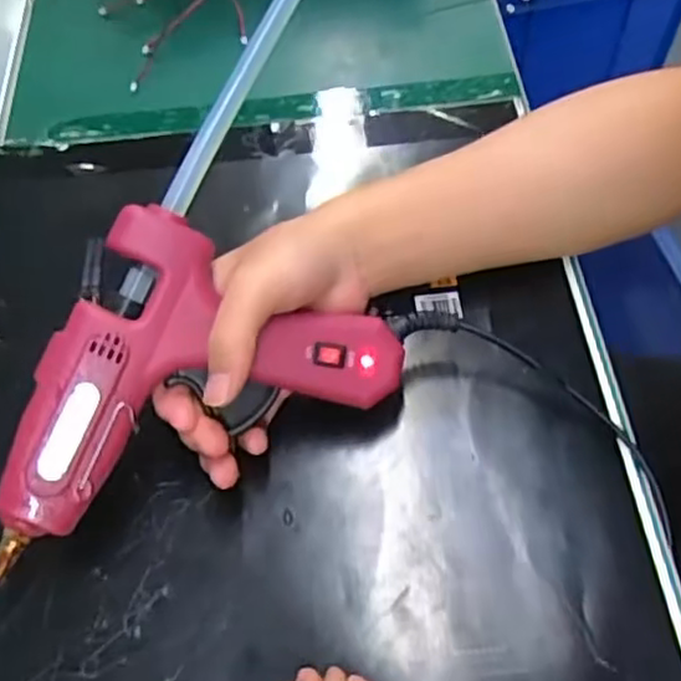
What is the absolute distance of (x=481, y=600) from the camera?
357 millimetres

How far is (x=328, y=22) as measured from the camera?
0.526m

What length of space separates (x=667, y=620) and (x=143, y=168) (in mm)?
368

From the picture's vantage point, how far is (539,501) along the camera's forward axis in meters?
0.373

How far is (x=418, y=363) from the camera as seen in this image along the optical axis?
0.429 m

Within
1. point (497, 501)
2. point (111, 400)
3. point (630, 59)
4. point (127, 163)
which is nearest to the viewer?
point (111, 400)

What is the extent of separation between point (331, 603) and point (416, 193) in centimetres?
19.6

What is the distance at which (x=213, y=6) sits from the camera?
512 millimetres

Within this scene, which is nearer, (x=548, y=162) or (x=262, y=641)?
(x=262, y=641)

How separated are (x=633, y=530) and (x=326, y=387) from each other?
15.2 cm

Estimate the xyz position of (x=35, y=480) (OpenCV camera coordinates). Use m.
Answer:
(-0.127, 0.057, 0.326)

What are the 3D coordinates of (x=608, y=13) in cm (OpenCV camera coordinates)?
(30.3, -37.1, 84.6)

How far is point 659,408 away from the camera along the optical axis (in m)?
0.549

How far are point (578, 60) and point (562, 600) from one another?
2.377 ft

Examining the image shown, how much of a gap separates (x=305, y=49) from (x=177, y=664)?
38.1cm

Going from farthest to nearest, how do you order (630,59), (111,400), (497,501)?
(630,59) → (497,501) → (111,400)

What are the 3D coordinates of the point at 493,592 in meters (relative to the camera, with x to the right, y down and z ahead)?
(0.066, 0.107, 0.358)

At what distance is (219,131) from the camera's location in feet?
1.183

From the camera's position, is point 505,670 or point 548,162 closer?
point 505,670

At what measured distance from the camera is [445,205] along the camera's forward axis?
0.388 metres

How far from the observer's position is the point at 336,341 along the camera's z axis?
361 mm

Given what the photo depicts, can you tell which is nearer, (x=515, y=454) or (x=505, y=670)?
(x=505, y=670)

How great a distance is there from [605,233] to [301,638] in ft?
0.821
